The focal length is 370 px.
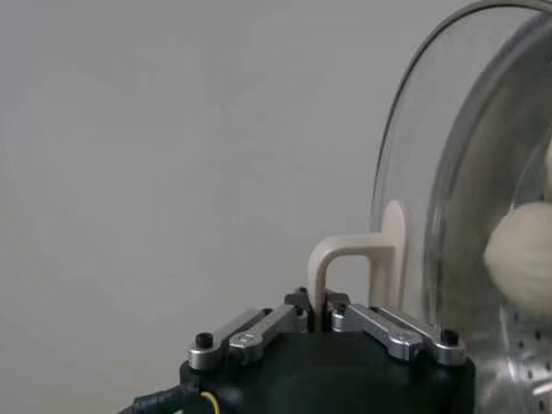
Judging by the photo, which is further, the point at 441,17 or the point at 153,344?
the point at 153,344

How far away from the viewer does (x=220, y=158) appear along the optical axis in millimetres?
552

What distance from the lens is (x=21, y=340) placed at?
1.983 feet

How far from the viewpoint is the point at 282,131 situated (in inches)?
21.28

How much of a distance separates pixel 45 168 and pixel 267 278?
1.226ft

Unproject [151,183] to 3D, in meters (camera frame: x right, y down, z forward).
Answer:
(-0.186, -0.035, 0.564)

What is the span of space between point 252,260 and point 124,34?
0.38 m

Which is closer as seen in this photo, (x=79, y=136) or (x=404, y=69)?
(x=404, y=69)

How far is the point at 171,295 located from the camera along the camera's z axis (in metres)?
0.58

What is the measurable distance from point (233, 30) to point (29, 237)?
439 mm

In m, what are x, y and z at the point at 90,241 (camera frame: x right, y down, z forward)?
(-0.284, 0.053, 0.580)

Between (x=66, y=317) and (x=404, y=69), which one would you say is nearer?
(x=404, y=69)

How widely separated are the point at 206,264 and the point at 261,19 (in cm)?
36.5

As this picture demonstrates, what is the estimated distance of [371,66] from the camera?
1.697 ft

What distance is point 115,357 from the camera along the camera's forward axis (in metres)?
0.60

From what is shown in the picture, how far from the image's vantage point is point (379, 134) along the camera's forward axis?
1.748ft

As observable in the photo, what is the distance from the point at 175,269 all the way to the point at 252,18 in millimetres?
383

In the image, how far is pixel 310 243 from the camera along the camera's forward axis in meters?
0.56

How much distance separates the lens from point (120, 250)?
1.897ft

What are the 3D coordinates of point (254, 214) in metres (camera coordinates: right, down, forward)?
(-0.031, 0.011, 0.559)

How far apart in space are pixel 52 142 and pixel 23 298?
0.822 feet
